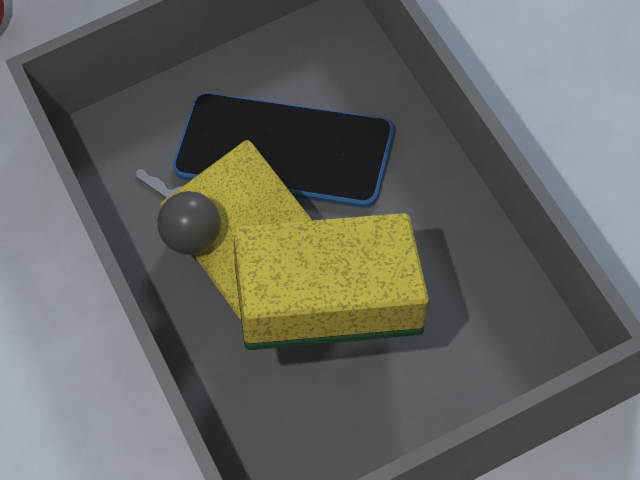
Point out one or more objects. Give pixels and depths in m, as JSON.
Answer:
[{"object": "phone", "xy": [291, 146], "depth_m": 0.939}, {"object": "ball", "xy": [189, 222], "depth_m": 0.838}]

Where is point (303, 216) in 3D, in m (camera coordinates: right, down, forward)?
(-0.010, -0.015, 0.864)

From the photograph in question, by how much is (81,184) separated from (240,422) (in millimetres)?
214

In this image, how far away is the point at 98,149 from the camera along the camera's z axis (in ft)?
3.159

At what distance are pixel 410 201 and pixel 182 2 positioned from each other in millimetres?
208

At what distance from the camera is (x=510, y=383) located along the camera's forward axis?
850 mm

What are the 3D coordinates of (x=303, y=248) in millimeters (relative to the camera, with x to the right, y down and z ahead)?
(-10, 5, 809)

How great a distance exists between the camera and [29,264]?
927 millimetres

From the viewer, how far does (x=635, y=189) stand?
91.0 centimetres

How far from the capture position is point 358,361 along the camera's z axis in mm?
867

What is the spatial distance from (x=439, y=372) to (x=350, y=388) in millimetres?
57

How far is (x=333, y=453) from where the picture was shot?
83.9 cm

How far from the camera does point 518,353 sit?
0.859 meters

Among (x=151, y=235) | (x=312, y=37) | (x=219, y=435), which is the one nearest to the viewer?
(x=219, y=435)

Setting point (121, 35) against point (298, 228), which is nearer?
point (298, 228)

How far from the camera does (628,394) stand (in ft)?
2.733

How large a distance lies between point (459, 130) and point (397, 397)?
0.189m

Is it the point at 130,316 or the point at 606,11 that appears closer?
the point at 130,316
